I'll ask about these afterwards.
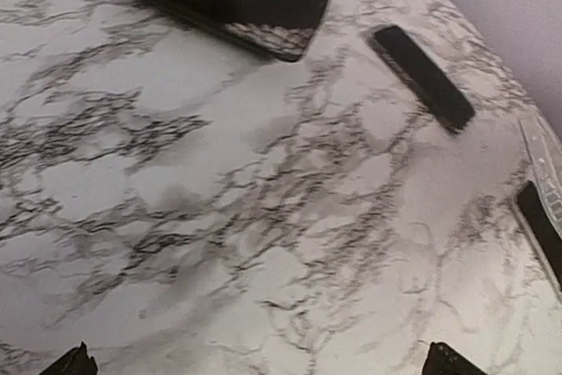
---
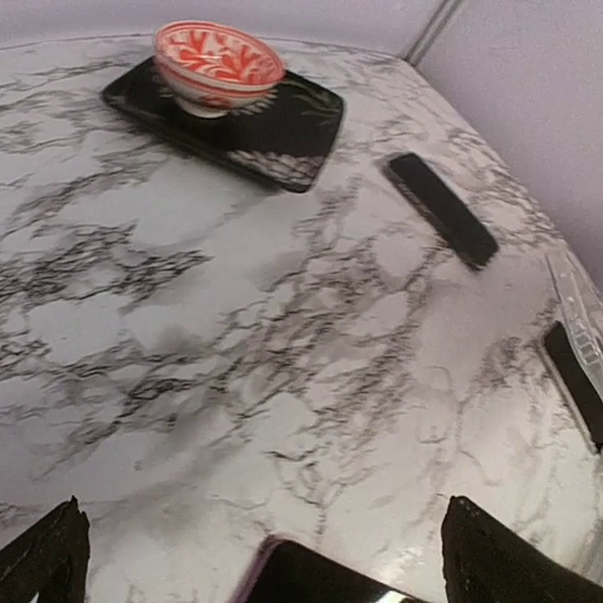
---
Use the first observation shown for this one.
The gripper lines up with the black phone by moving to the right.
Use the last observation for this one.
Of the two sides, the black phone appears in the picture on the right.
